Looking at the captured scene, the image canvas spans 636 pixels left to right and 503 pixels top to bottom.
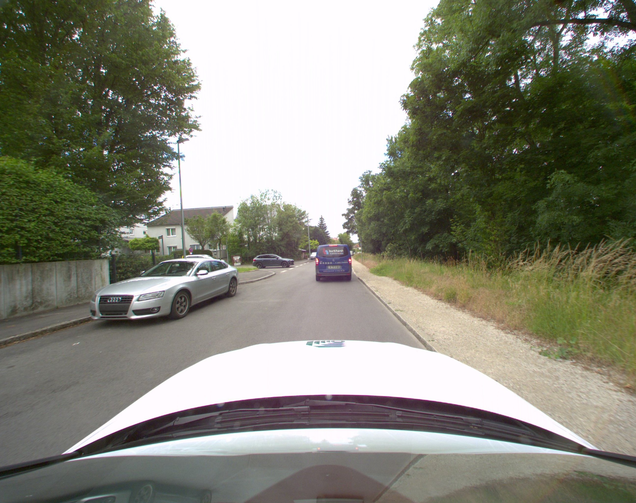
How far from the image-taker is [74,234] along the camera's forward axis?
6798 mm

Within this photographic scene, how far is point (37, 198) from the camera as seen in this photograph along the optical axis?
605 cm

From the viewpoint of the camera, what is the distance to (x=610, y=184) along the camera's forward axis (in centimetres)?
703

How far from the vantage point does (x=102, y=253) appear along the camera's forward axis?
25.1ft

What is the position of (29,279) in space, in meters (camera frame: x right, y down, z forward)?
(-7.10, 0.69, 5.77)

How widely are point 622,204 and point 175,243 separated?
42990 millimetres

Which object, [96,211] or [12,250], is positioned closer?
[12,250]

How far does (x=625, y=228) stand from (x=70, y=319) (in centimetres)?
1442

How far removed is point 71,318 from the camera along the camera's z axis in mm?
5509

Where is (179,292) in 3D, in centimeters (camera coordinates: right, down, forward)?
(-334, 98, 554)

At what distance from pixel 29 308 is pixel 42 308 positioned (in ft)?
0.85

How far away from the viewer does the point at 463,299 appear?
5.61m

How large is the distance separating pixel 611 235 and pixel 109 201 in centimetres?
1544

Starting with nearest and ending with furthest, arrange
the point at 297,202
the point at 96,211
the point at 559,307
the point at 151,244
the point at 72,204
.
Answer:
1. the point at 559,307
2. the point at 72,204
3. the point at 96,211
4. the point at 151,244
5. the point at 297,202

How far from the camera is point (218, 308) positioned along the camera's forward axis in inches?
262

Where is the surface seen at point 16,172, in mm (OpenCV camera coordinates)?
(-7445, -1858, 5788)

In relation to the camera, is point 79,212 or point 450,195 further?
point 450,195

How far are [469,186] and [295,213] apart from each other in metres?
36.1

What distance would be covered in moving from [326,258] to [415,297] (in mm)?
5486

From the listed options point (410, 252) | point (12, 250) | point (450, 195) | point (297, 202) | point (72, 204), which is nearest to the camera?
point (12, 250)

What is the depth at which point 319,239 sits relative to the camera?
221 feet

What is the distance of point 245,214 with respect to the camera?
35.0m
